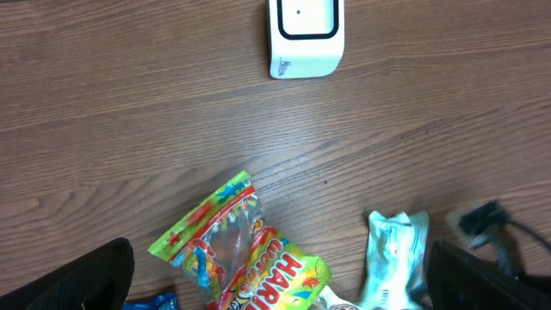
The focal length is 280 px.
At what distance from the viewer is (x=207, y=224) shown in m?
0.319

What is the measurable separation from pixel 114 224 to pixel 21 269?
0.356 feet

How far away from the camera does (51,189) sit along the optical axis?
33.0 centimetres

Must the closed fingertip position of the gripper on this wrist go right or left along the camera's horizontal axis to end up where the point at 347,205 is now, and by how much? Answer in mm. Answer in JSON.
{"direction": "right", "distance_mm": 94}

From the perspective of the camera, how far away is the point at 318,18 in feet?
1.065

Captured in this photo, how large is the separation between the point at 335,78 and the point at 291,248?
236 mm

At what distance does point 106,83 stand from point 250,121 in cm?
18.9

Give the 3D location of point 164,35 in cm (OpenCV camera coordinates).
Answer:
(-14.9, -16.0, 37.1)

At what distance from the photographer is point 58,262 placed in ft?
1.054

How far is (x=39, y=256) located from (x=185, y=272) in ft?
0.561

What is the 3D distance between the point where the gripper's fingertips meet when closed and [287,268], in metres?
0.206

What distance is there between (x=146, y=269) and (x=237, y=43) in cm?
31.0

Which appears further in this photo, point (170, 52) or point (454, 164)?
point (454, 164)

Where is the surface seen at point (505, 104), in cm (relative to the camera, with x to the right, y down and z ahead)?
(34.5, -7.7, 41.7)

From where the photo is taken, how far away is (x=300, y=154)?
371 mm

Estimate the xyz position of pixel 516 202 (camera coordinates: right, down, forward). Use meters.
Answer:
(0.344, 0.067, 0.397)

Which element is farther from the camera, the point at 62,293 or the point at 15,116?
the point at 15,116

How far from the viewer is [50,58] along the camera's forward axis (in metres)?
0.350

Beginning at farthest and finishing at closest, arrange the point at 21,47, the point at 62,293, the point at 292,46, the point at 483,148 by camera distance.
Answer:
1. the point at 483,148
2. the point at 21,47
3. the point at 292,46
4. the point at 62,293

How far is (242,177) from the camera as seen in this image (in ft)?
1.077

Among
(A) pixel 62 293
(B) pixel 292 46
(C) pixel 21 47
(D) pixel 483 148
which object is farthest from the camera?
(D) pixel 483 148

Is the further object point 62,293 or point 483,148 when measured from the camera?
point 483,148

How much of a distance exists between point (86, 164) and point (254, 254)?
0.762 feet

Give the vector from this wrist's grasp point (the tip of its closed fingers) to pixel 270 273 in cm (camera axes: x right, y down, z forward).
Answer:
(-0.5, 8.7, 19.2)

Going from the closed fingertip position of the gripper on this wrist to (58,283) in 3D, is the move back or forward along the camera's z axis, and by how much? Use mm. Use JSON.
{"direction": "back", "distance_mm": 33}

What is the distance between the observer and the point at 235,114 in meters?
0.368

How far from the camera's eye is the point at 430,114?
40.0cm
